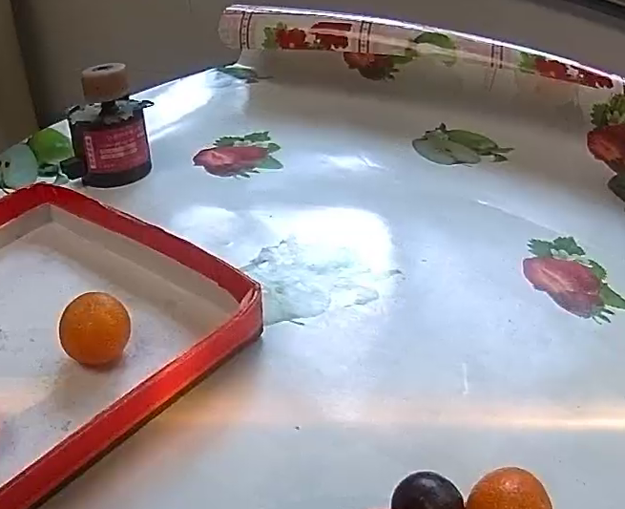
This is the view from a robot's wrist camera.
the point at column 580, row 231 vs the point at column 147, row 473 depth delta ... 19.4 cm
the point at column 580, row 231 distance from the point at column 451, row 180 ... 10.6 cm
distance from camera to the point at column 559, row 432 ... 25.1 cm
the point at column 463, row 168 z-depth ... 47.8 cm
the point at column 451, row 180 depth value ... 45.4 cm
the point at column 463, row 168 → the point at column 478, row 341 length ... 21.7 cm
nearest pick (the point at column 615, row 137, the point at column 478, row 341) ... The point at column 478, row 341
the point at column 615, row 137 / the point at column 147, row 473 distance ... 52.9 cm
